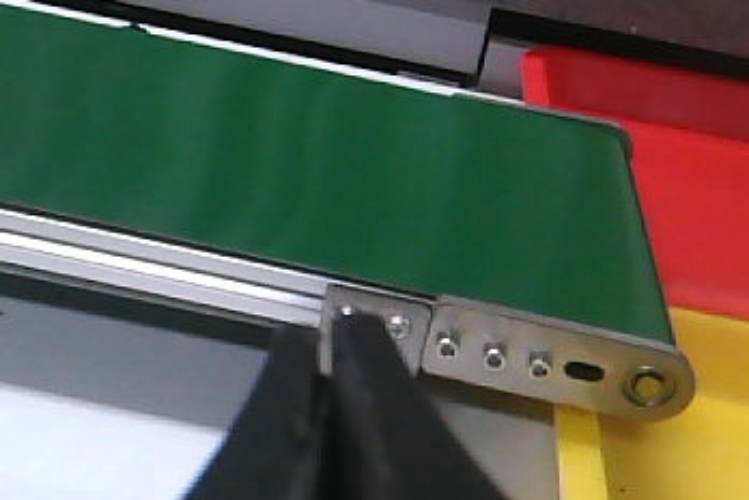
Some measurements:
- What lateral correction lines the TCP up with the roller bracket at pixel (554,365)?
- Right: 6.7 centimetres
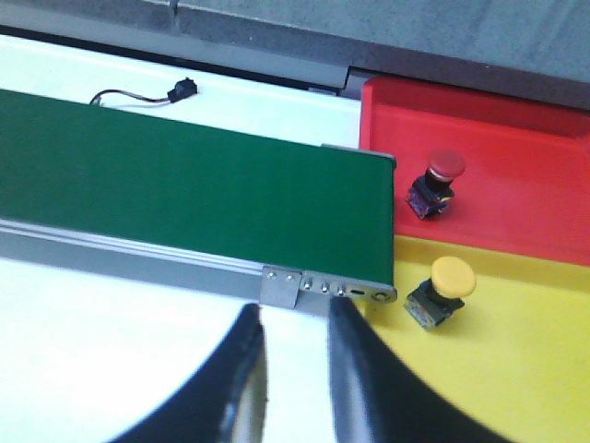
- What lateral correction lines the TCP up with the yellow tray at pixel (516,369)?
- Right: 19.8 centimetres
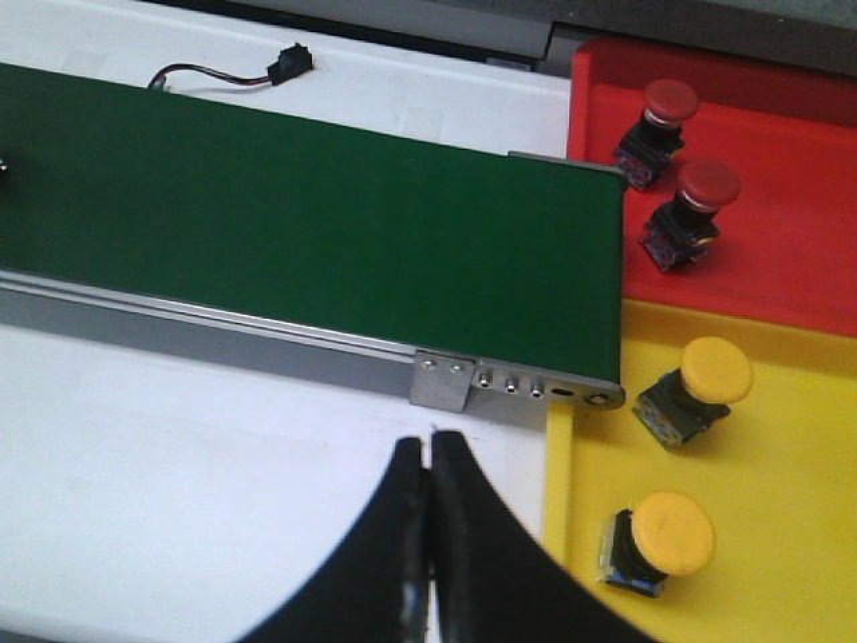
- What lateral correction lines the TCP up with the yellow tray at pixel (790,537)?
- Right: 20.4 centimetres
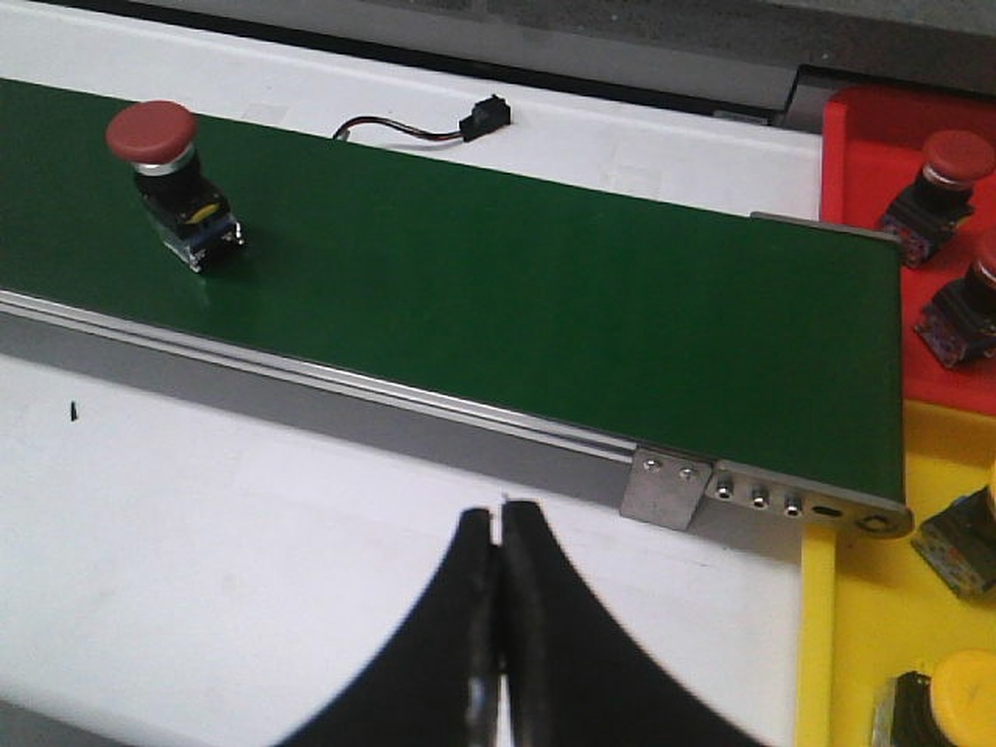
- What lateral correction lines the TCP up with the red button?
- Left: 14.8 centimetres
